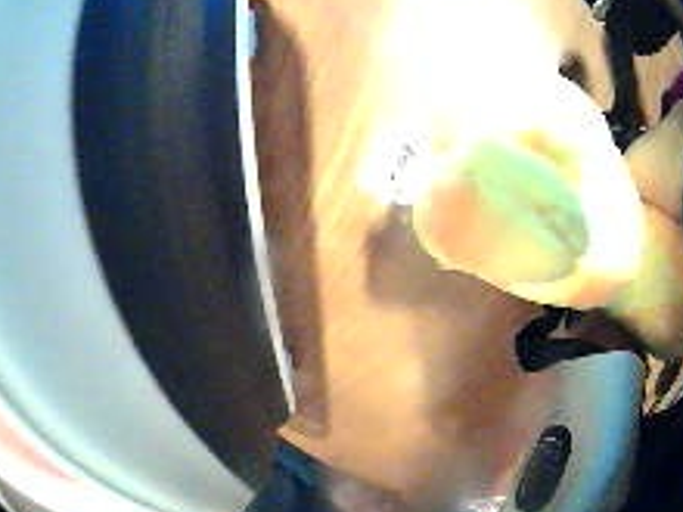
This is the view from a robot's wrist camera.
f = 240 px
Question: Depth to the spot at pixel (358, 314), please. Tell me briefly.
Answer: 13.7 centimeters or so.

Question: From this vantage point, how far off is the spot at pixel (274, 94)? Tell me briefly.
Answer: It's roughly 10.3 centimeters from the lens.

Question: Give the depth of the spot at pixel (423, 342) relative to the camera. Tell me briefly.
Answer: 12.8 centimeters.

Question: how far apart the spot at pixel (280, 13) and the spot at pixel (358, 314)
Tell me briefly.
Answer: Roughly 17.1 centimeters.

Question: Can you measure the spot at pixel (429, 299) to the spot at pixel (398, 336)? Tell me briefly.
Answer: That's roughly 3.1 centimeters.

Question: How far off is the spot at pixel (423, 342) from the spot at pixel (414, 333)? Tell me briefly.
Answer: Best guess: 0.8 centimeters.

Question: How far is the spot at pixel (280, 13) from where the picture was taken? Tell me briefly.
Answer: Close to 8.1 centimeters.

